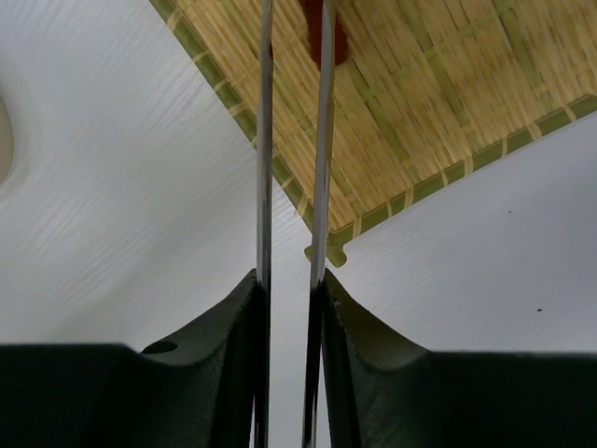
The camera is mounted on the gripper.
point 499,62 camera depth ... 0.170 m
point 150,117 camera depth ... 0.208 m
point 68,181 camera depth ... 0.234 m
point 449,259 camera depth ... 0.226 m
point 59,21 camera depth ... 0.191 m
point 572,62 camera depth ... 0.165 m
